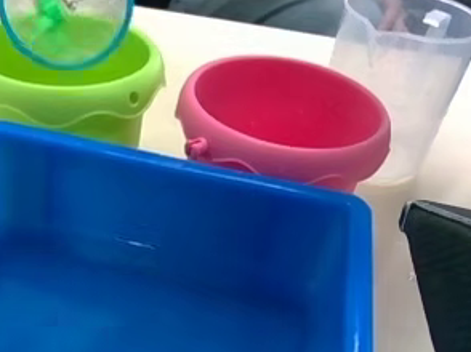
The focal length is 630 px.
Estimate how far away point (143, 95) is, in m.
0.35
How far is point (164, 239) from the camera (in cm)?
32.9
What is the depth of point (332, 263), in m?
0.30
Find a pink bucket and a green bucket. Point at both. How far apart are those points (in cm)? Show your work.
Pink bucket: at (279, 117), depth ≈ 40.4 cm
Green bucket: at (101, 101), depth ≈ 34.1 cm
Offset in the image plane ≈ 10.8 cm
Depth offset = 40.4 - 34.1 = 6.3 cm
Distance = √(offset in the image plane² + depth offset²) = √(10.8² + 6.3²) = 12.5 cm
